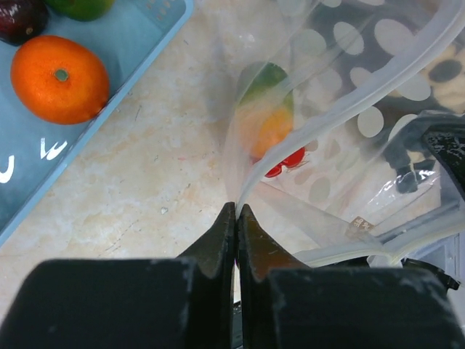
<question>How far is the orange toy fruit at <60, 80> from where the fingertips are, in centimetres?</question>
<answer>Estimated at 20.2 centimetres.</answer>
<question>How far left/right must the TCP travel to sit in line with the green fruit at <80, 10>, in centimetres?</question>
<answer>For the green fruit at <80, 10>: 14.5 centimetres left.</answer>
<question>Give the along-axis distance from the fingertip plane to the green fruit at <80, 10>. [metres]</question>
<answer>The green fruit at <80, 10>: 0.196 metres.</answer>
